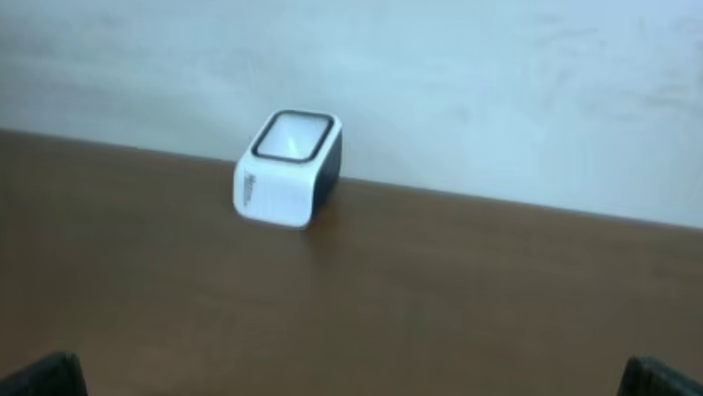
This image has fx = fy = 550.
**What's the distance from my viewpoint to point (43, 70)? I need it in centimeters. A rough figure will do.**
76 centimeters

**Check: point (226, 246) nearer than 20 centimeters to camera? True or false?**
false

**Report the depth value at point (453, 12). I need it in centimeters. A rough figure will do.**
57 centimeters

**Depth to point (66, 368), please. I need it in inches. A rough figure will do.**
4 inches

